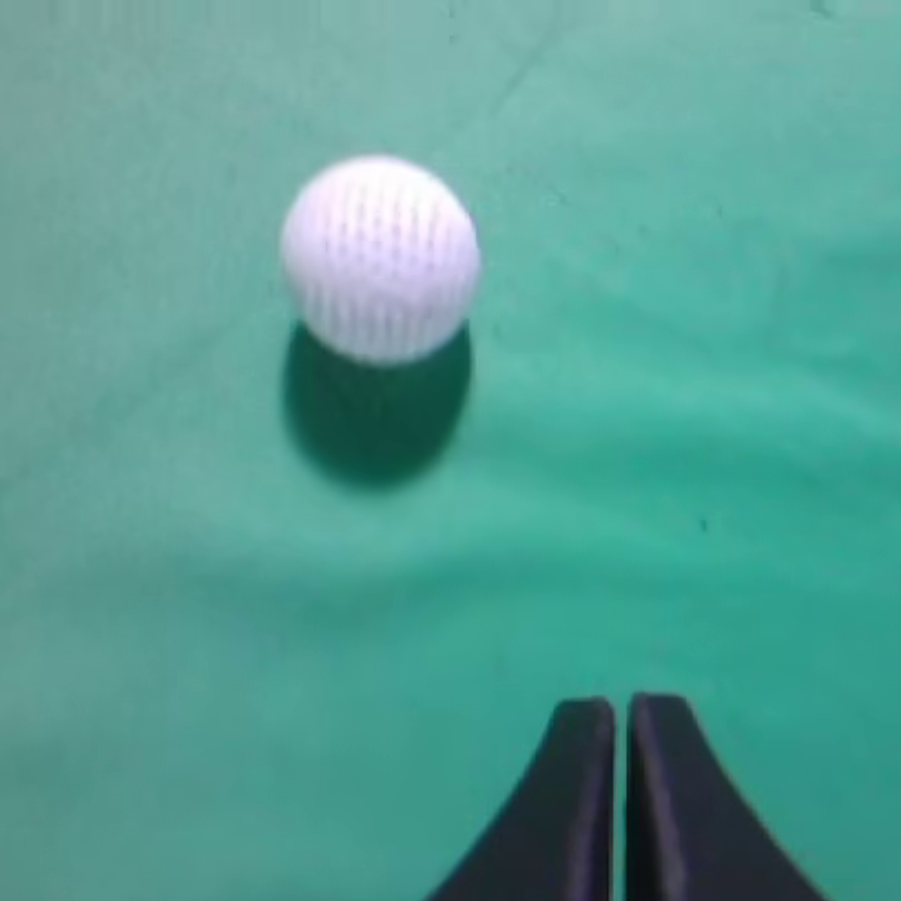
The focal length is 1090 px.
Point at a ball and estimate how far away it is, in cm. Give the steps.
Position in the image: (379, 253)
Edge pixels: (380, 156), (380, 364)
Apparent size = 364 - 156 = 208 px
Physical size ~ 4.1 cm
Distance = focal length * physical size / apparent size = 1090 * 4.1 / 208 = 21.5 cm
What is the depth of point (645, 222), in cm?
25.5
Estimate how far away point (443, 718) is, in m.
0.228
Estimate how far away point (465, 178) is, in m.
0.253
